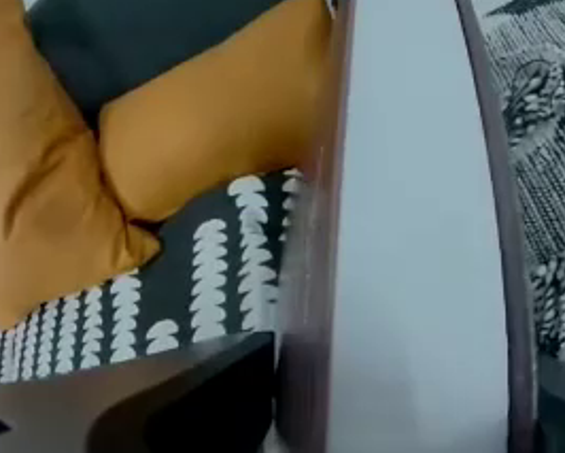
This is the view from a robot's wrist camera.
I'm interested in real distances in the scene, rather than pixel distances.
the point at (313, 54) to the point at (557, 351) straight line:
11.3 inches
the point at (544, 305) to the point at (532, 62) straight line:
3.0 inches
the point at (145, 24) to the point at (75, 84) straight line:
5.4 inches
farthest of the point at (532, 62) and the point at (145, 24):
the point at (145, 24)
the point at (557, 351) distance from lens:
2.5 inches
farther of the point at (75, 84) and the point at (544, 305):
the point at (75, 84)
